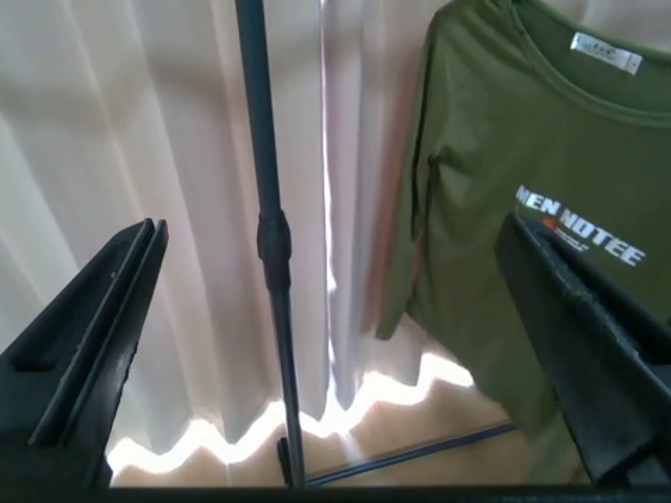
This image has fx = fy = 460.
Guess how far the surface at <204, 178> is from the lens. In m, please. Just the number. 0.587
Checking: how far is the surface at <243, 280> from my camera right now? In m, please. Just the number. 0.729
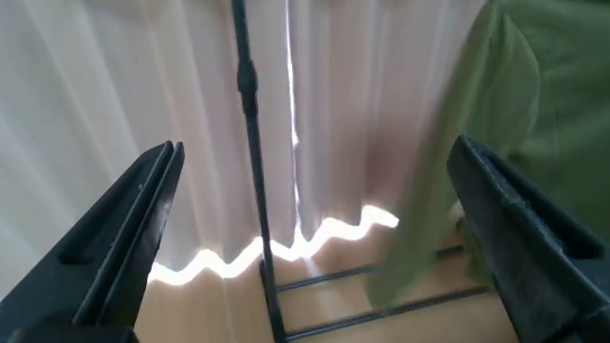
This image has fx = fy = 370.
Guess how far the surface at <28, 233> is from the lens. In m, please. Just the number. 0.895
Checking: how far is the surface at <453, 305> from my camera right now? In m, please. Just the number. 1.123
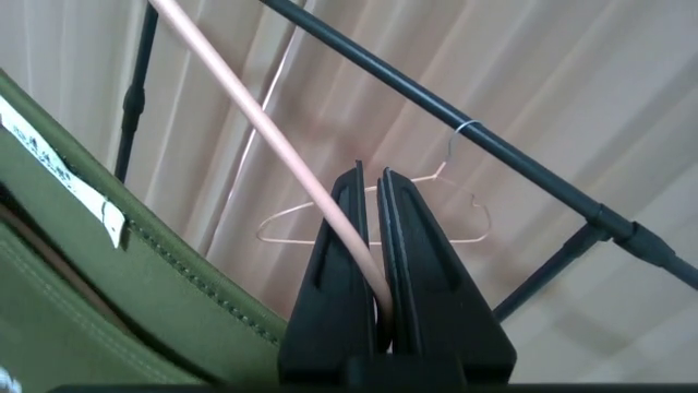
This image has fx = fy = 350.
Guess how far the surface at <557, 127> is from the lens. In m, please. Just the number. 0.576
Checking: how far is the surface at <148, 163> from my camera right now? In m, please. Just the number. 0.887
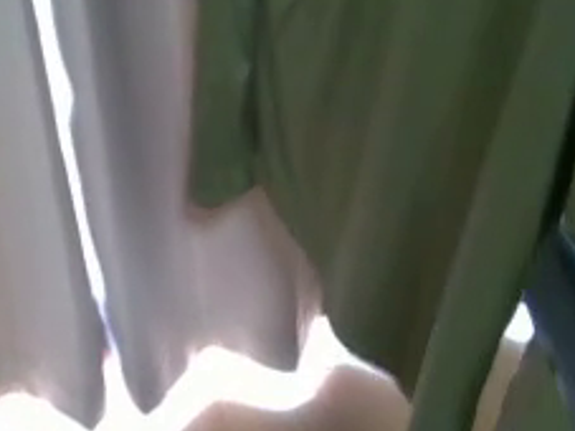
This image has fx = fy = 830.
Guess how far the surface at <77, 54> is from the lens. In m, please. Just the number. 0.622
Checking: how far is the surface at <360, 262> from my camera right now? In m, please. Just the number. 0.564
